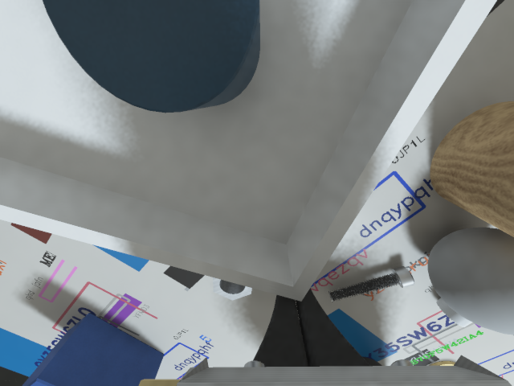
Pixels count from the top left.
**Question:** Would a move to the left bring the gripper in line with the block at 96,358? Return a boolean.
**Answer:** true

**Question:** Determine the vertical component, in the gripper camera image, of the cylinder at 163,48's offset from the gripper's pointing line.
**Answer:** In the wrist camera image, the vertical offset of the cylinder at 163,48 from the gripper's pointing line is 86 mm up.

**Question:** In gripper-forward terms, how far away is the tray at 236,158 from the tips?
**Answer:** The forward offset of the tray at 236,158 from the gripper's fingertips along the gripper's axis is 6 mm.

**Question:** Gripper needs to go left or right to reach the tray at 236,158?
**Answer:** The tray at 236,158 is positioned to the gripper's left.

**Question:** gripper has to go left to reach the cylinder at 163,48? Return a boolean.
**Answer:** true

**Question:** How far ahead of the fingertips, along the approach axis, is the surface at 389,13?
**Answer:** Moving straight along its axis, the tool tip reaches the level of the surface at 389,13 after 6 mm.

